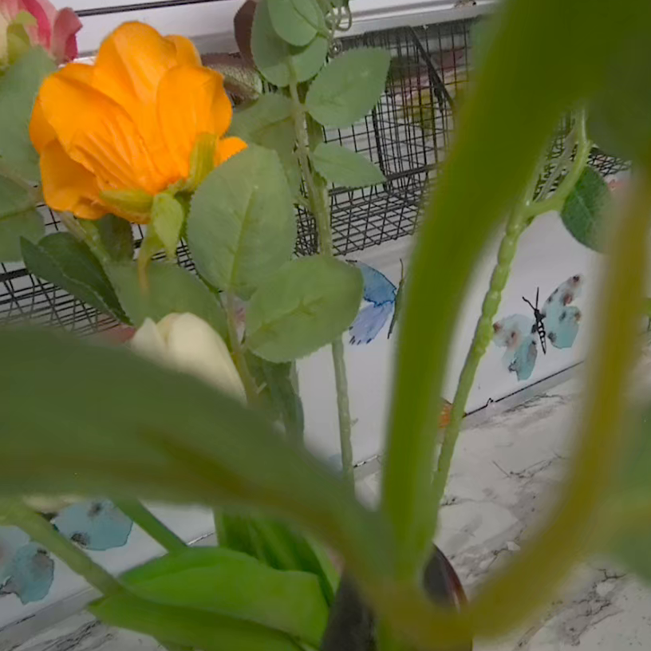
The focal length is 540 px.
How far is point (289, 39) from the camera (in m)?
0.232
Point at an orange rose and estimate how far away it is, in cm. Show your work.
Pixel: (130, 117)
Edge pixels: (43, 191), (205, 67)
Size in the image = √((205 - 43)² + (191 - 67)²) = 204 px
True size ≈ 7.1 cm
Depth = focal length · true size / size in the image = 540 · 7.1 / 204 = 18.8 cm
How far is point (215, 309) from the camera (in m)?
0.186
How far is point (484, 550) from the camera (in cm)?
45.5
